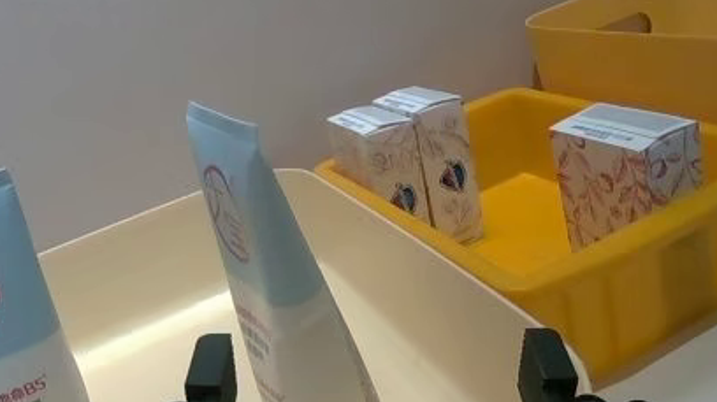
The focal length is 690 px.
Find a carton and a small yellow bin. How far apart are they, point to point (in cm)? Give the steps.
Carton: pixel (628, 162), depth ≈ 31.1 cm
Small yellow bin: pixel (615, 295), depth ≈ 31.1 cm
Difference in the image plane ≈ 6.0 cm
Depth difference = 31.1 - 31.1 = 0.0 cm
Total distance = √(difference in the image plane² + depth difference²) = √(6.0² + 0.0²) = 6.0 cm
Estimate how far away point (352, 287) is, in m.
0.447
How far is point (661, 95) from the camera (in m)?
0.418
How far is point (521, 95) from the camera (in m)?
0.524
